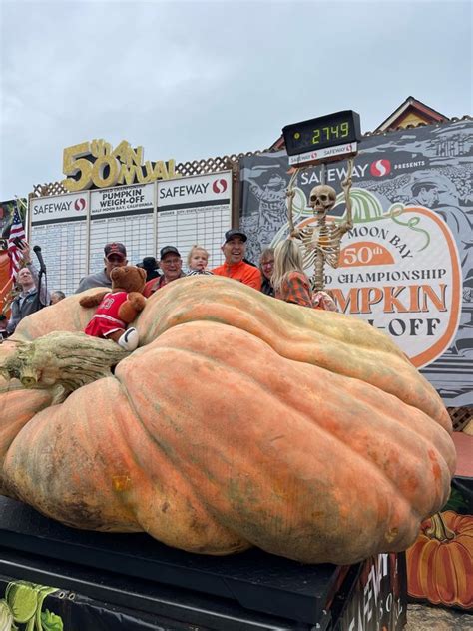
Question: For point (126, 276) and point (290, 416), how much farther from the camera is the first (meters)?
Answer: The additional distance from the camera to point (126, 276), beyond point (290, 416), is 0.56 m.

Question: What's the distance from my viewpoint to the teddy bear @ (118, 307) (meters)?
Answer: The camera is separated from the teddy bear @ (118, 307) by 3.76 m.

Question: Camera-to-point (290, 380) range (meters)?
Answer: Point (290, 380) lies at roughly 3.32 m from the camera.

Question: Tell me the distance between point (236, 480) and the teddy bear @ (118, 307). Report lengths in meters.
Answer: Measured point to point, point (236, 480) and the teddy bear @ (118, 307) are 1.12 m apart.

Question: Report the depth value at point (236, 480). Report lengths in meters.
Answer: Measured from the camera, point (236, 480) is 3.23 m away.

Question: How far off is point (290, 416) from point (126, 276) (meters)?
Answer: A straight line from point (126, 276) to point (290, 416) would be 1.20 m long.

